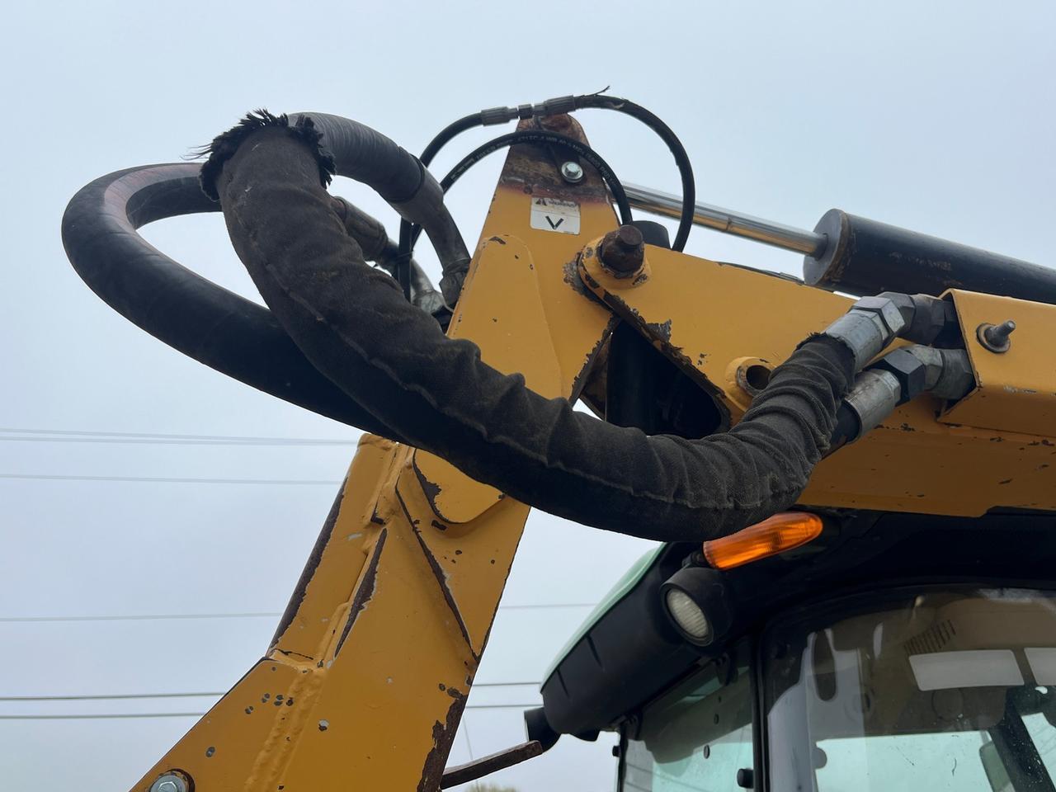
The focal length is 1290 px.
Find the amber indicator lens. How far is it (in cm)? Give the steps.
Position in the image: (764, 539)
Edge pixels: (705, 558), (821, 520)
Size in pixels = sqrt((821 - 705)^2 + (558 - 520)^2) = 122 px
Real size ≈ 15.2 cm
Depth = focal length * real size / size in pixels = 1290 * 15.2 / 122 = 160.7 cm
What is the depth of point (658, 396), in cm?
163.3
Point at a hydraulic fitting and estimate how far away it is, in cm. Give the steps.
Position in the image: (868, 327)
Edge pixels: (845, 343), (898, 306)
Size in pixels = sqrt((898 - 845)^2 + (343 - 306)^2) = 65 px
Real size ≈ 7.3 cm
Depth = focal length * real size / size in pixels = 1290 * 7.3 / 65 = 144.9 cm
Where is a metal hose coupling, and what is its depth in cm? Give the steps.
Position in the image: (890, 323)
Edge pixels: (822, 334), (953, 308)
Size in pixels = sqrt((953 - 822)^2 + (334 - 308)^2) = 134 px
Real size ≈ 15.1 cm
Depth = focal length * real size / size in pixels = 1290 * 15.1 / 134 = 145.4 cm
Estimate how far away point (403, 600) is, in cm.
137.7
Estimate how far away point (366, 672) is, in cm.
133.6
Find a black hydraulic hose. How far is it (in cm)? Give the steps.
Position in the image: (502, 404)
Edge pixels: (228, 230), (788, 505)
Size in pixels = sqrt((788 - 228)^2 + (505 - 230)^2) = 624 px
Real size ≈ 56.0 cm
Depth = focal length * real size / size in pixels = 1290 * 56.0 / 624 = 115.8 cm
